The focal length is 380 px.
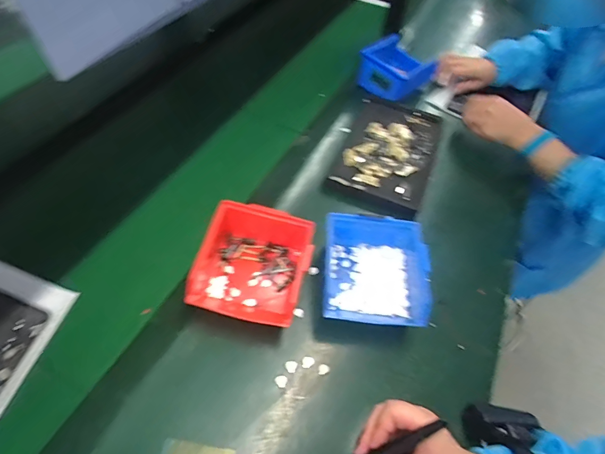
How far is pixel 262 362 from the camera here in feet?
1.427

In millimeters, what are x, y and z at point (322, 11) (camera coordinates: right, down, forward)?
(54, -584, 1022)

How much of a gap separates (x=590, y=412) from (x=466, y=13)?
3.931ft

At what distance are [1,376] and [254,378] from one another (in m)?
0.266

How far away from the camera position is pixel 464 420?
0.403 meters

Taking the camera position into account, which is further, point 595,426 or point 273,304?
point 595,426

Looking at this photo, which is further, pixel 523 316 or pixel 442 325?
pixel 523 316

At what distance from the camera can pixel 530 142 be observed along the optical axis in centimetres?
61.4

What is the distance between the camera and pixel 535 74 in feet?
2.258

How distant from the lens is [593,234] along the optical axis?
533 mm

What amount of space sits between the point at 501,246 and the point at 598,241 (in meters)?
0.135

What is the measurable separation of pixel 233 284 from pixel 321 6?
0.864 metres

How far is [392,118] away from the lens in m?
0.691

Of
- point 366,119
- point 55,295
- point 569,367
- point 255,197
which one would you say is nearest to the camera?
point 55,295

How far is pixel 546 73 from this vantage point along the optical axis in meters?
0.670

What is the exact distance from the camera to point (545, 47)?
0.724 meters

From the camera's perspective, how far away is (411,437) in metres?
0.336

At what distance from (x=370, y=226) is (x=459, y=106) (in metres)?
0.351

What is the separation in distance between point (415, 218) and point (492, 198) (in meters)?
0.142

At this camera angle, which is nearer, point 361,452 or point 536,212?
point 361,452

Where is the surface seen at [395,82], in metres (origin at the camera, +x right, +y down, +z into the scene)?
(0.169, -0.262, 0.686)

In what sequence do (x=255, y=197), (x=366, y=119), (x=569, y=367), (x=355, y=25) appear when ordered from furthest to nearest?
(x=569, y=367), (x=355, y=25), (x=366, y=119), (x=255, y=197)

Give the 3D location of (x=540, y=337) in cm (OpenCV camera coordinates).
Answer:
(73.3, 34.1, 116.1)
